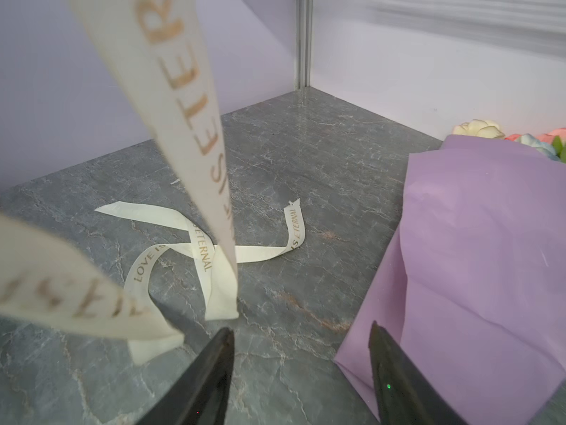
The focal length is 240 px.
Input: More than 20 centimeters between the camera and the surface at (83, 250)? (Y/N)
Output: Y
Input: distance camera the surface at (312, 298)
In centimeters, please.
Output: 26.8
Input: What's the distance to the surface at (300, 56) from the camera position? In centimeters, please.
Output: 68.5
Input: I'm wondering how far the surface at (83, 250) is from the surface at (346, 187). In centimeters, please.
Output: 37.7
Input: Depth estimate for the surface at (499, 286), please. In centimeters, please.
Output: 22.4
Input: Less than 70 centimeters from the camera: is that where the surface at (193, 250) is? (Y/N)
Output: Y
